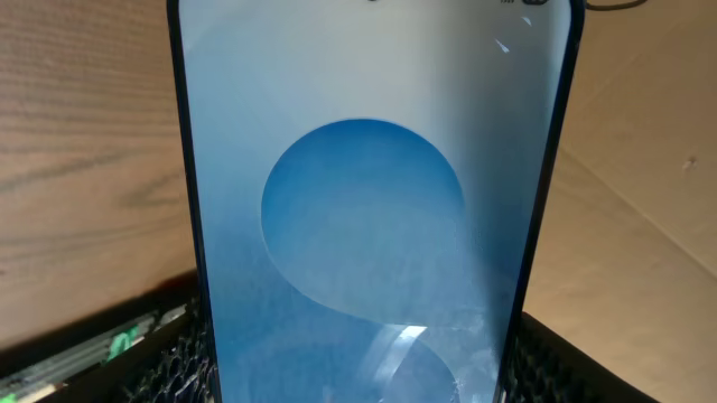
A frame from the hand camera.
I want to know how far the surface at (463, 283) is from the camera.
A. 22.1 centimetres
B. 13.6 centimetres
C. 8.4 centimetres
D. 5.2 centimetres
C
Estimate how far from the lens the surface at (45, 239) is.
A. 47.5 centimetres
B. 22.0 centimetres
B
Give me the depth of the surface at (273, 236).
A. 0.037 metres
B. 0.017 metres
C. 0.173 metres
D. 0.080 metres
D
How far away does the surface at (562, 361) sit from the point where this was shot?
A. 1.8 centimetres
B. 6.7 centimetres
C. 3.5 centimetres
B
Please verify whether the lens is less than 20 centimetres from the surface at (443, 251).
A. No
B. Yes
B
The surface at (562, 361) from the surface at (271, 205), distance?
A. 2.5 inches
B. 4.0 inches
A
